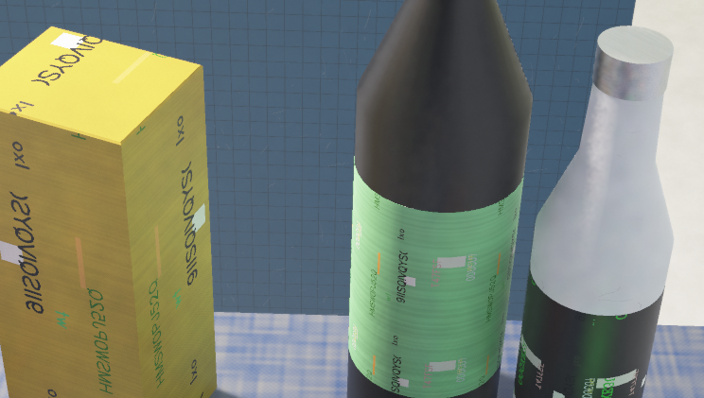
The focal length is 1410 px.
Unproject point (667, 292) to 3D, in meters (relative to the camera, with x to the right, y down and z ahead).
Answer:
(0.450, 0.133, 2.002)

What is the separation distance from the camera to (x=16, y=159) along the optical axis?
58.9cm

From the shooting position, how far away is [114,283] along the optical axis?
60.6 cm

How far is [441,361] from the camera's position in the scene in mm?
650

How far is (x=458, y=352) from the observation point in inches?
25.56

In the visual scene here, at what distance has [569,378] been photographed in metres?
0.626

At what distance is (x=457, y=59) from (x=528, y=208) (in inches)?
23.89

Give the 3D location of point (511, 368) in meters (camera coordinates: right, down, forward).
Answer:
(0.084, 0.089, 0.741)

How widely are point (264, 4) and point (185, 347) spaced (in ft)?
1.446

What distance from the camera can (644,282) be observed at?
0.595m

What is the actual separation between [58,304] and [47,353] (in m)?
0.034

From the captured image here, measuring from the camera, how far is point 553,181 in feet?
3.765

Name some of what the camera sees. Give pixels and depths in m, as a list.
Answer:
- box (96, 235): 0.594 m
- bottle (600, 256): 0.586 m

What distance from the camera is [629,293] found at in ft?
1.953

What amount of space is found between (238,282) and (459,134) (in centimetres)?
66.2

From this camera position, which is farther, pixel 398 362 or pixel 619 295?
pixel 398 362
